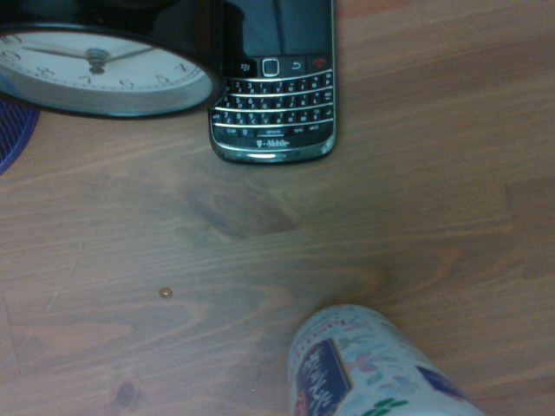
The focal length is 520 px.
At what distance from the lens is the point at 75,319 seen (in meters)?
0.261

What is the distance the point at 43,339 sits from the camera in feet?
0.858

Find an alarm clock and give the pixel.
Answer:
(100, 73)

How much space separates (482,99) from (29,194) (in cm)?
22.4

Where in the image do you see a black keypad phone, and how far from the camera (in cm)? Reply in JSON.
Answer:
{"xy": [273, 81], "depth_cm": 24.4}

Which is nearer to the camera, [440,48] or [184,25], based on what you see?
[184,25]

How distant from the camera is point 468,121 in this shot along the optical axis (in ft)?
0.833

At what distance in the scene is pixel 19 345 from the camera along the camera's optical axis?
0.262 meters

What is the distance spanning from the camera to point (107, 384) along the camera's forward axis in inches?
10.28

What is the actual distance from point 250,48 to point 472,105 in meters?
0.109

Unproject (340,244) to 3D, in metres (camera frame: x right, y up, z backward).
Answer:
(0.030, -0.020, -0.257)

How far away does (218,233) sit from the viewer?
258 millimetres

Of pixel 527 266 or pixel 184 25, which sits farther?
pixel 527 266

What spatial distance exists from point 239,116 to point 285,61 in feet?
0.109

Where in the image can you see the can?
(373,363)

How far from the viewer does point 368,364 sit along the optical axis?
178mm

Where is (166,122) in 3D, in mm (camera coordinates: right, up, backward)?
(-55, 39, -258)

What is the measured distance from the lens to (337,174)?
256mm

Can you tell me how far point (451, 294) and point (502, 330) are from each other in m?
0.030
